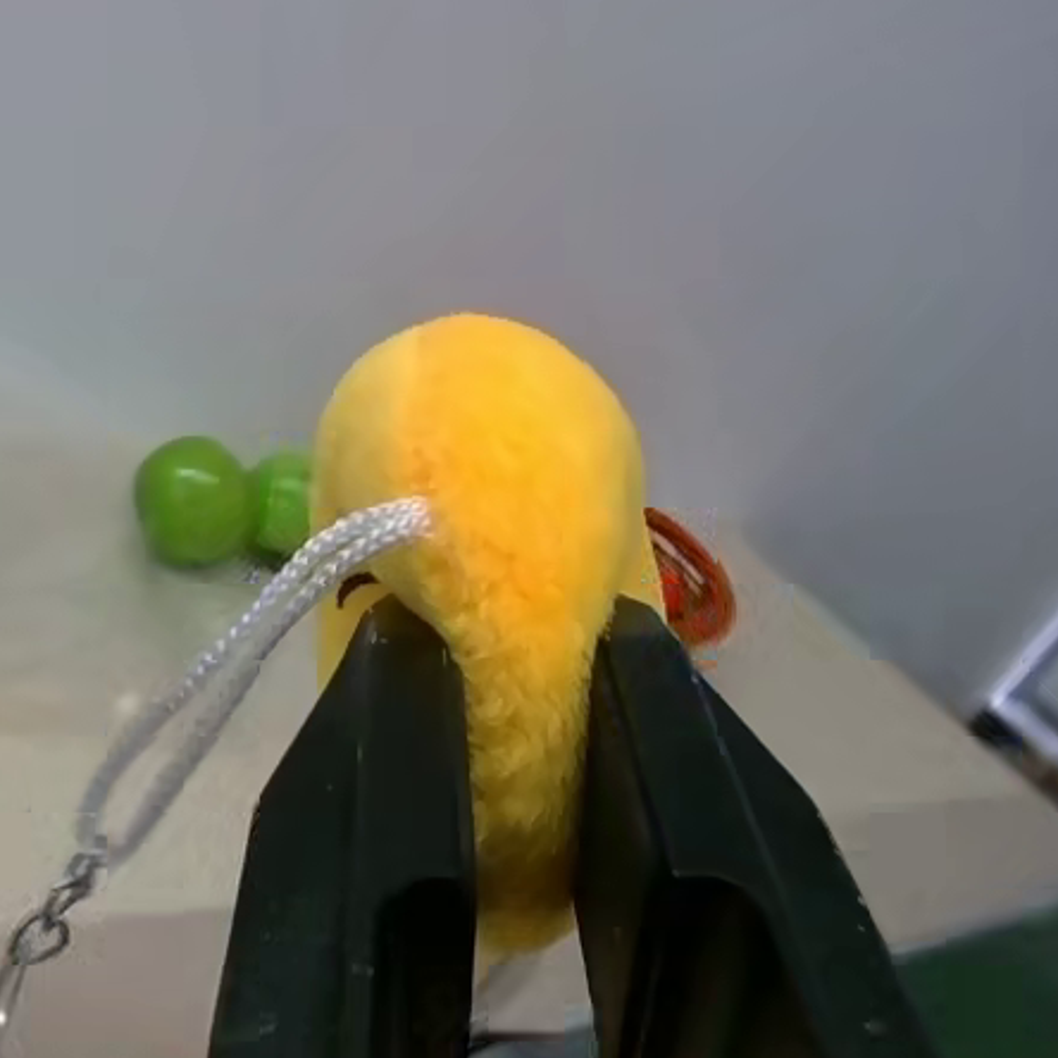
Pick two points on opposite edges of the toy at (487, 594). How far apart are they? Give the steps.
Real span ~ 5.8 cm
Edges: (474, 314), (505, 952)
Span in the image = sqrt((505 - 474)**2 + (952 - 314)**2) = 639 px
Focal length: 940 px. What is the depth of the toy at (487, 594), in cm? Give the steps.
Distance from the camera = focal length * real span / span in the image = 940 * 5.8 / 639 = 8.5 cm
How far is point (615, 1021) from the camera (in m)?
0.067
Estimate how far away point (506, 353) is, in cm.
8.7
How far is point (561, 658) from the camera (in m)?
0.074
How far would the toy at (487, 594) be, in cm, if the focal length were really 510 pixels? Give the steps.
Distance from the camera = focal length * real span / span in the image = 510 * 5.8 / 639 = 4.6 cm
